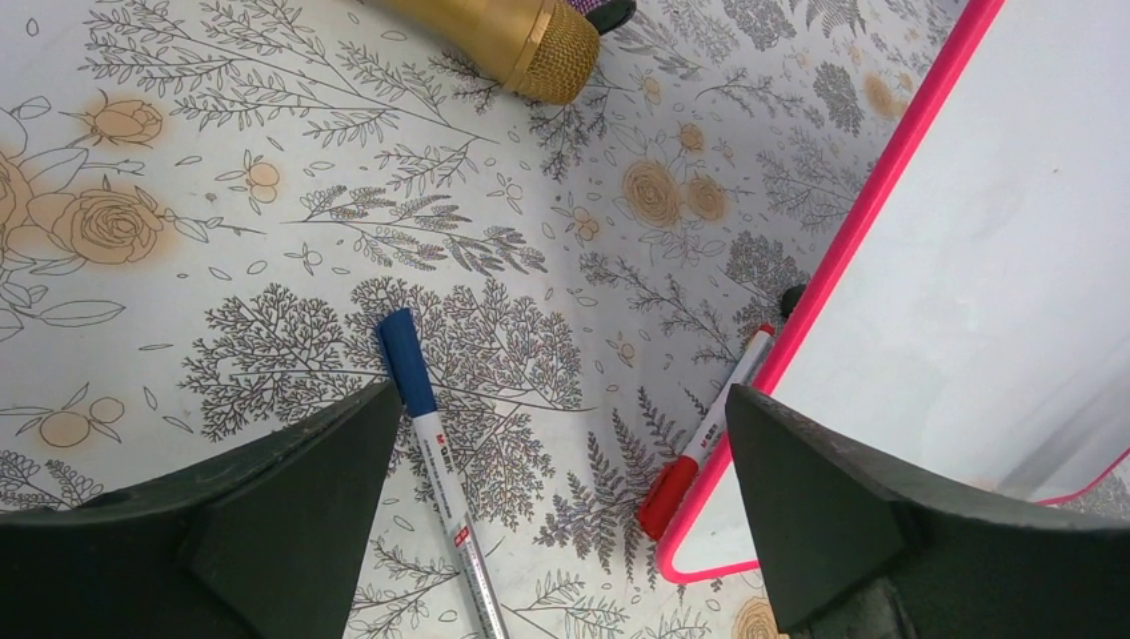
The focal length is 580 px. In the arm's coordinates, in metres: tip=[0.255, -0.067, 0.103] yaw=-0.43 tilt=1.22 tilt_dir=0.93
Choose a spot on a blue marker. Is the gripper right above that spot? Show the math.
Blue marker: pixel (397, 338)
Going straight down, the gripper lands at: (447, 430)
Error right in the image ≈ -0.024 m
Error up in the image ≈ 0.033 m
Image right, in the arm's axes = (cos(yaw), sin(yaw)) = (cos(-0.43), sin(-0.43)) = (0.909, -0.417)
Image up, in the arm's axes = (-sin(yaw), cos(yaw)) = (0.417, 0.909)
Move = error right * image right + error up * image up = -0.024 * (0.909, -0.417) + 0.033 * (0.417, 0.909) = (-0.008, 0.040) m
Goal = tip + move = (0.255, -0.067) + (-0.008, 0.040) = (0.247, -0.027) m
Distance to move = sqrt((-0.008)^2 + 0.040^2) = 0.041 m
Lined up (within 0.02 m)? 0.041 >= 0.02, so no
